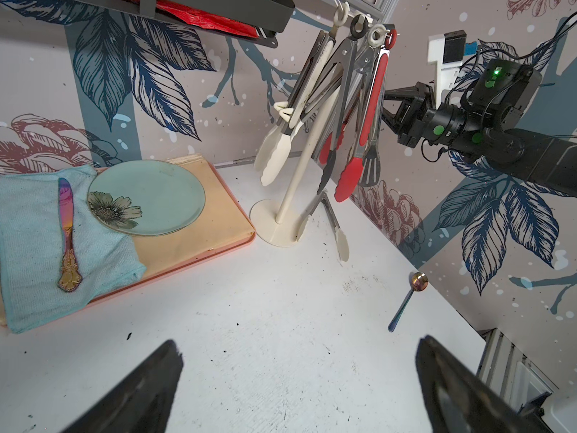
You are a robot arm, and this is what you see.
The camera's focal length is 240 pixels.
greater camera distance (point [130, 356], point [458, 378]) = point [130, 356]
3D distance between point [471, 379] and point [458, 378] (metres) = 0.003
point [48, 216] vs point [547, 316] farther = point [547, 316]
